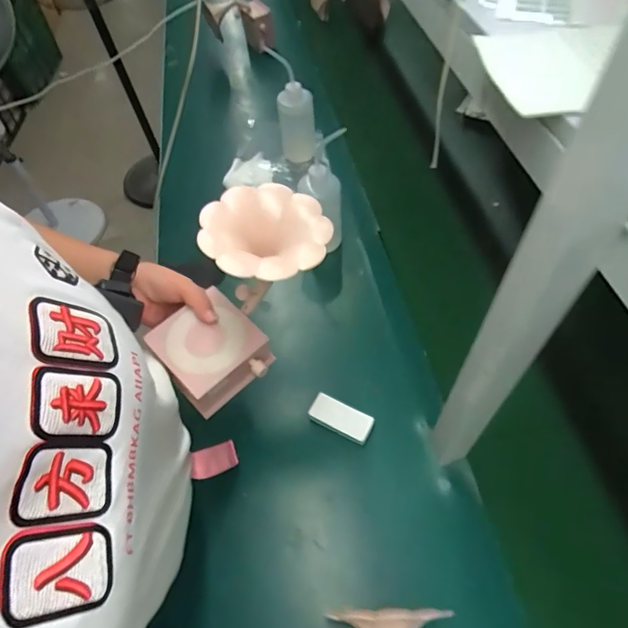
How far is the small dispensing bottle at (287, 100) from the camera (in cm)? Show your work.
Opposite edges: (276, 52), (297, 164)
Actual size ≈ 24.4 cm
Size in the image = √((297 − 276)² + (164 − 52)²) = 114 px
Focal length ≈ 450 px
Depth = focal length × actual size ÷ size in the image = 450 × 24.4 ÷ 114 = 96.3 cm
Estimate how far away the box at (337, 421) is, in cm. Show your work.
Opposite edges: (311, 404), (370, 433)
Actual size ≈ 9.6 cm
Size in the image = √((370 − 311)² + (433 − 404)²) = 66 px
Depth = focal length × actual size ÷ size in the image = 450 × 9.6 ÷ 66 = 65.5 cm
